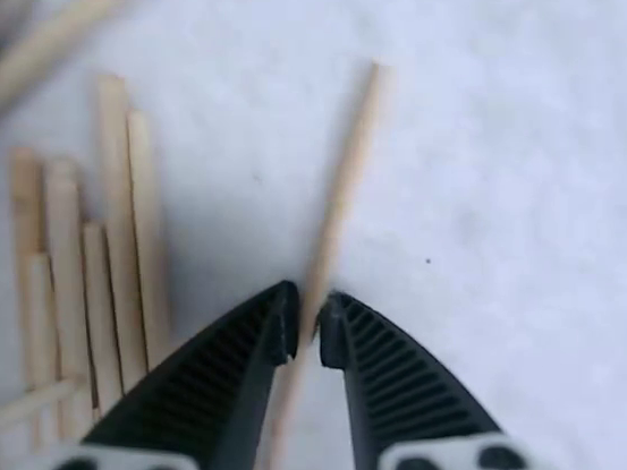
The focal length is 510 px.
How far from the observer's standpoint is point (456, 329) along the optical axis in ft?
0.46

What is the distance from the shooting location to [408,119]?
11.7cm

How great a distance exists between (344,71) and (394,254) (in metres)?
0.05

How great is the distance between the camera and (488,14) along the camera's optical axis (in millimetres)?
107

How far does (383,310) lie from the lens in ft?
0.46

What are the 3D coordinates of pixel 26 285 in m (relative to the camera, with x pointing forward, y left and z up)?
(0.142, 0.078, -0.014)

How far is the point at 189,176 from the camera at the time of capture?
0.13 metres

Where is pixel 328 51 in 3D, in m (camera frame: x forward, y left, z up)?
(0.113, -0.003, 0.040)

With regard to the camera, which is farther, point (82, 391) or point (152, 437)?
point (82, 391)

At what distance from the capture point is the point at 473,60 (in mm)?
111

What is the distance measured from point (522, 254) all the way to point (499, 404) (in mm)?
50

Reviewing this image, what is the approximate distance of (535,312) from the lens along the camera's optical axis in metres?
0.14

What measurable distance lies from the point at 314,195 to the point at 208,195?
0.03 m

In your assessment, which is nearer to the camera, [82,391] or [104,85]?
[104,85]

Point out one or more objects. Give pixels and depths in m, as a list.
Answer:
- others (87, 273): 0.139 m
- single chopstick (347, 170): 0.124 m

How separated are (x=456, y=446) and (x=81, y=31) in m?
0.11

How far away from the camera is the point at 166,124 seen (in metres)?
0.12

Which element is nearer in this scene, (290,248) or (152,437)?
(152,437)
